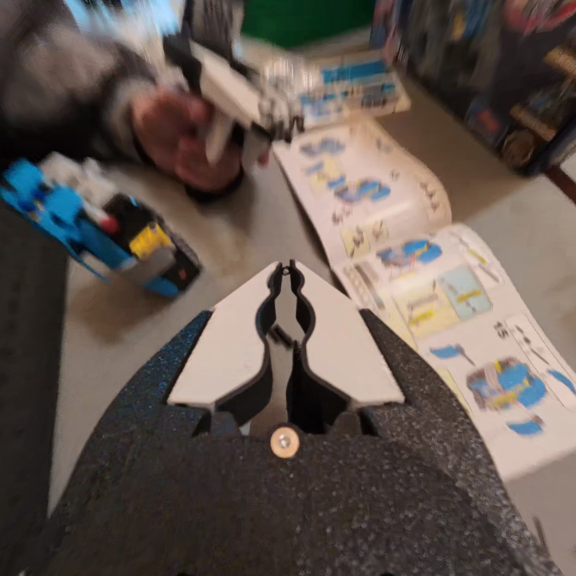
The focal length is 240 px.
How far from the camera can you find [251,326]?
0.087 metres

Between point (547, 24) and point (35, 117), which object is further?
point (35, 117)

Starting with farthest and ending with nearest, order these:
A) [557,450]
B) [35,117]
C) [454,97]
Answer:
[454,97]
[35,117]
[557,450]

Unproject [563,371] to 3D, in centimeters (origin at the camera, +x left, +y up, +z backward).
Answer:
(-20.4, -6.2, -17.8)

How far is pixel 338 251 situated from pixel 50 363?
0.878 ft

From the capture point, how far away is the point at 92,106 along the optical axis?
0.812 ft

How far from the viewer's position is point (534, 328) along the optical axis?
0.190m

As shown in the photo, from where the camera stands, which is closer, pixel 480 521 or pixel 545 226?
pixel 480 521

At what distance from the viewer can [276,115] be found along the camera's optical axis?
5.20 inches

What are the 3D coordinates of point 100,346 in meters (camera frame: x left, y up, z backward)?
(0.167, -0.052, -0.215)

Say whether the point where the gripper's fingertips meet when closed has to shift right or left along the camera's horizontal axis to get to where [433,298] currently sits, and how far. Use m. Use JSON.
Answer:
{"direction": "right", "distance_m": 0.119}

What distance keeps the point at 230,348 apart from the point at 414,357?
0.058 m

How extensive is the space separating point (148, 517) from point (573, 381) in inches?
10.60

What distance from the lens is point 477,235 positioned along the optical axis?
0.755 feet

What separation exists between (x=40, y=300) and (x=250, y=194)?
22.4 cm

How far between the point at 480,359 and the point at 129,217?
265 millimetres

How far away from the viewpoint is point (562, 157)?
240 millimetres

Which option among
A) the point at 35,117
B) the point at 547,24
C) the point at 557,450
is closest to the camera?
the point at 557,450

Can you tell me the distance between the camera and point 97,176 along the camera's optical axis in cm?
14.5

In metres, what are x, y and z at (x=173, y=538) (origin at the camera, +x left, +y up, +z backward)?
(0.019, -0.041, -0.040)

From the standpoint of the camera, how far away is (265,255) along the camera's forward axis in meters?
0.240

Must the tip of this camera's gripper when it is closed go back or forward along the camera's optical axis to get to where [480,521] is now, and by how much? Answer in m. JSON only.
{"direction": "back", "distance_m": 0.111}

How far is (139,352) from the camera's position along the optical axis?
0.691 ft

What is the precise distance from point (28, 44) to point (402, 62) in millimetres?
434

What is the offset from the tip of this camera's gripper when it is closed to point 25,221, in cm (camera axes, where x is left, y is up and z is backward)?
(27.2, 5.4, -9.9)

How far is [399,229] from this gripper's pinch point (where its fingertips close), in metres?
0.135

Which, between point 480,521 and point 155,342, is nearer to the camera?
point 480,521
